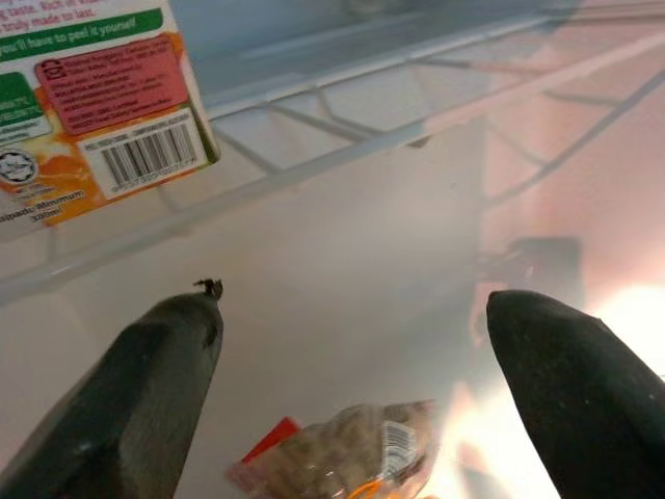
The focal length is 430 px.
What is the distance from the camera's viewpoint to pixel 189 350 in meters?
0.078

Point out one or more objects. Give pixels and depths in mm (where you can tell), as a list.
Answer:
- packet (347, 452)
- juice carton (89, 94): 106 mm

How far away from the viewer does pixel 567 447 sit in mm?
70

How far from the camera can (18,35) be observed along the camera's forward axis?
94mm

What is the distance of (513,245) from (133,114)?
0.288 m

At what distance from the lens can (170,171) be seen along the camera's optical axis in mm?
125

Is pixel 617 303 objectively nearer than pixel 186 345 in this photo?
No

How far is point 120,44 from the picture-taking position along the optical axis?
104 mm

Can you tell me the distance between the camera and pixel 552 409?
7.4cm

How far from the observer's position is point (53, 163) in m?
0.109

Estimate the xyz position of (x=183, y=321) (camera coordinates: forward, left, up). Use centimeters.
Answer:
(7.9, 2.9, -1.3)

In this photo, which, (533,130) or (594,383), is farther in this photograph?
(533,130)

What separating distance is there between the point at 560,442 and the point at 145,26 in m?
0.127

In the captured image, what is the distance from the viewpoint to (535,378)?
0.256 ft

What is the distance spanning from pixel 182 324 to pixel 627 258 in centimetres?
34.3

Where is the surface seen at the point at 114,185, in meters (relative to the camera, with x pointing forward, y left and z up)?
(0.118, 0.062, 0.018)

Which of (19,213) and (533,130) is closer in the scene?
(19,213)

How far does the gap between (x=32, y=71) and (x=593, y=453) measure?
0.446ft
